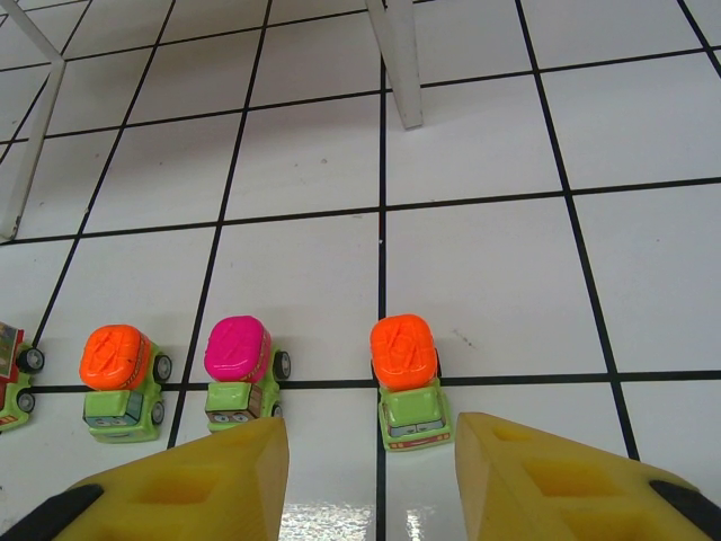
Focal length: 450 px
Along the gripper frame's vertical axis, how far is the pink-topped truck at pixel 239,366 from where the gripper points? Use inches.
It's 2 in down in the gripper's frame.
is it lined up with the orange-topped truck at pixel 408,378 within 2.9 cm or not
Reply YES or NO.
NO.
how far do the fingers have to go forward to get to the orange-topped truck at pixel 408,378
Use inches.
It's 3 in.
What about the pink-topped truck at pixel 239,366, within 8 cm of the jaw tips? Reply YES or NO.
NO.
